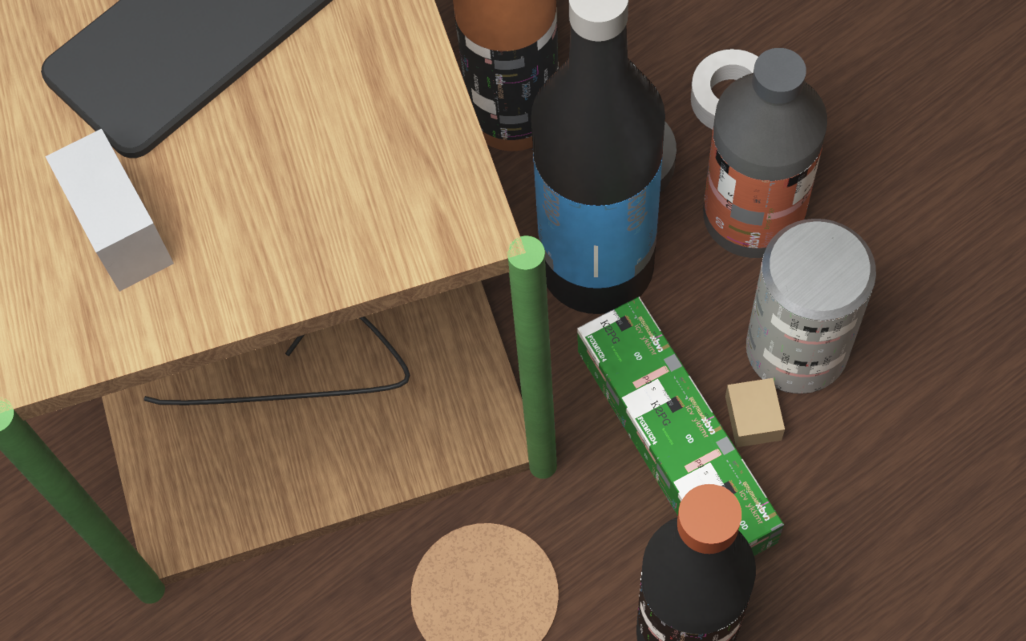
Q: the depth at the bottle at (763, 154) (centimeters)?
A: 100.4 centimetres.
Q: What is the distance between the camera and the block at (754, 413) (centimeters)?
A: 105.3 centimetres.
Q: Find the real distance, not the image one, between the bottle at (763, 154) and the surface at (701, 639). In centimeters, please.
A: 29.1 centimetres.
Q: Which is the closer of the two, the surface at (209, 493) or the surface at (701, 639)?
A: The surface at (701, 639).
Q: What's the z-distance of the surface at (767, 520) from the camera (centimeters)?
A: 100.4 centimetres.
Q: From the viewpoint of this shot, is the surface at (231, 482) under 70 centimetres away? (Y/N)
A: N.
